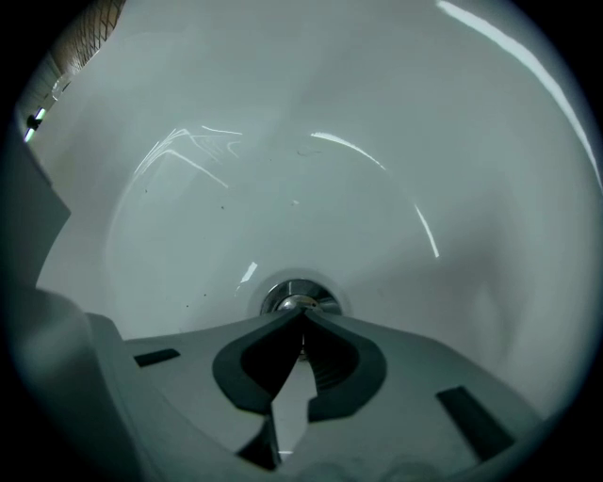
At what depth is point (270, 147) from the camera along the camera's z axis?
0.149m

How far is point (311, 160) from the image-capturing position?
0.142m

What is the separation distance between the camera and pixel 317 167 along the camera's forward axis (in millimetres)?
141

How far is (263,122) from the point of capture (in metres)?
0.151

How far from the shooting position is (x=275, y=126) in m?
0.148

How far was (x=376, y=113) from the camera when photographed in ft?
0.381

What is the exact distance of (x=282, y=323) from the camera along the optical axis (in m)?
0.079

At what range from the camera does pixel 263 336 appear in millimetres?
64

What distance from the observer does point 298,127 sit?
0.464ft
